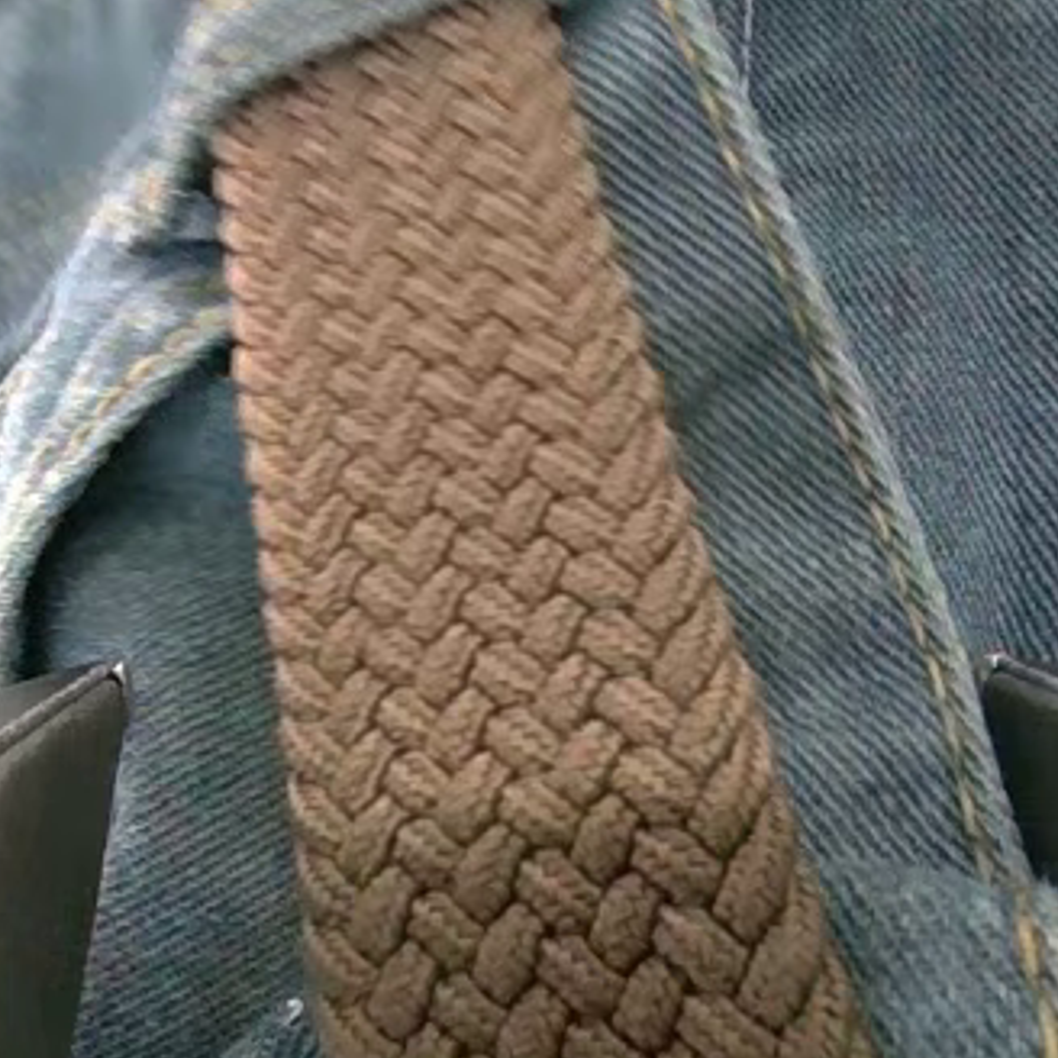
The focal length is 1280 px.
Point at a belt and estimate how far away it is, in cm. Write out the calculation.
Location: (524, 827)
Endpoints: (292, 805), (745, 664)
Apparent span = √((745 - 292)² + (805 - 664)²) = 474 px
True span ≈ 3.2 cm
Distance = focal length × true span / apparent span = 1280 × 3.2 / 474 = 8.6 cm
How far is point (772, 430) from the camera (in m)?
0.109
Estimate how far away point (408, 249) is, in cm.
10.6
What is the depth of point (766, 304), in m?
0.112
